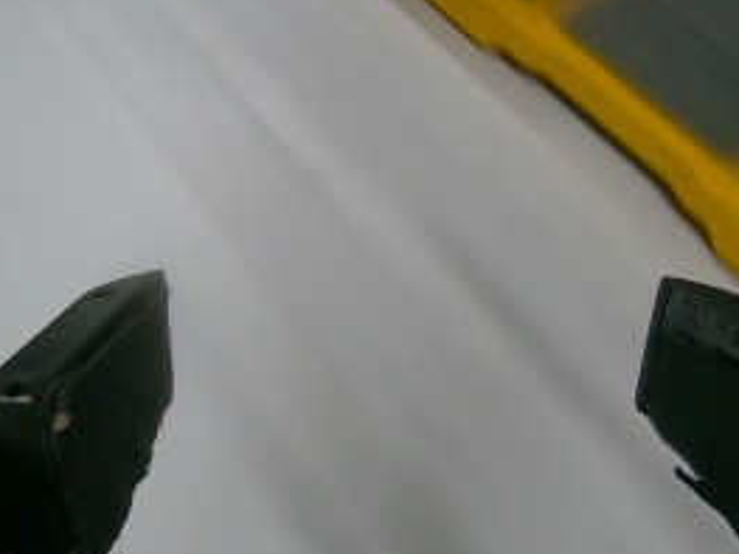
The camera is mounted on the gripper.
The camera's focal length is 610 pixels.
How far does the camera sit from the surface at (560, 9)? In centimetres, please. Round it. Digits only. 28
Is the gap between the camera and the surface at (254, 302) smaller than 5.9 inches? no
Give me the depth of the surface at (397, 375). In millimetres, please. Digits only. 230
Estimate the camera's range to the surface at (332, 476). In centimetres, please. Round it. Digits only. 21
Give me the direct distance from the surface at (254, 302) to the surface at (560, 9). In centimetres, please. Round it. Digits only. 19
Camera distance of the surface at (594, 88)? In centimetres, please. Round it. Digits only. 27
